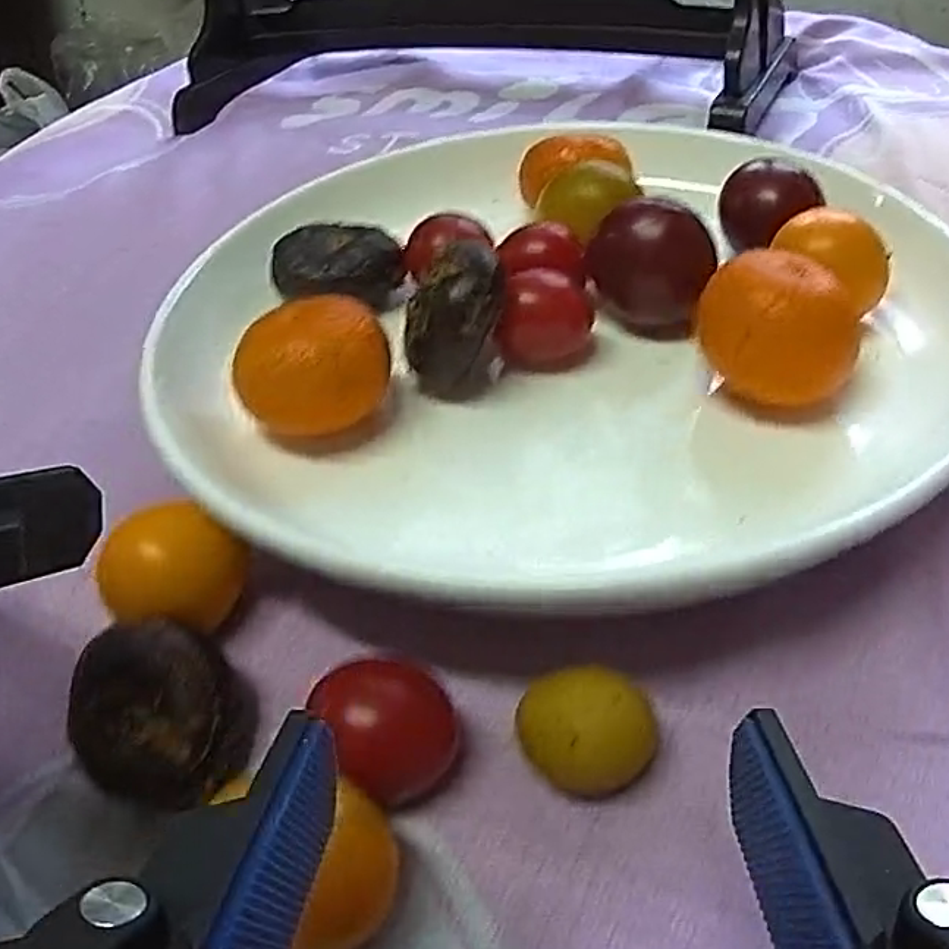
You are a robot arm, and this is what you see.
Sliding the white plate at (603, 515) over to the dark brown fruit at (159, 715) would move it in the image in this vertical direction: down.
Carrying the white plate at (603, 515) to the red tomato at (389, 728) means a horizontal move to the left in the frame.
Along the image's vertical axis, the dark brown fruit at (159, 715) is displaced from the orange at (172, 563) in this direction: down.
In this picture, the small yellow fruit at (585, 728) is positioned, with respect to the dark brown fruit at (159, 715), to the right.
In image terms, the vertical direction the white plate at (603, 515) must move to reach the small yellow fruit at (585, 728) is down.
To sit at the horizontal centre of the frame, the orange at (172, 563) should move right.
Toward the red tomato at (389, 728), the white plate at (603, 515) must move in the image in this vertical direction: down.
